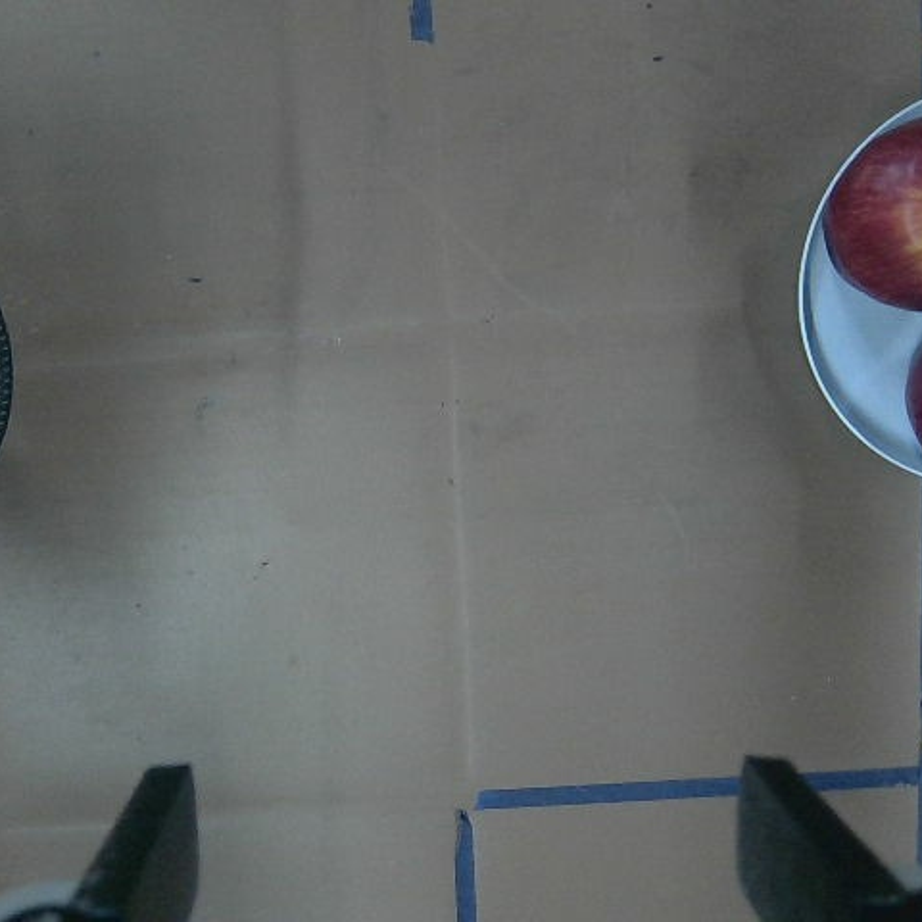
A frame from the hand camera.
How much more forward travel do the fingers need to be level with the apple at 915,216, in cm? Just the number. 20.7
Figure out the distance from the fingertips to the plate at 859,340. [cm] Just the number. 34.8
how much sideways and how much vertical for the gripper to target the apple at 915,216
[cm] Just the number. Use signs: + is right and up. [19.2, 13.2]
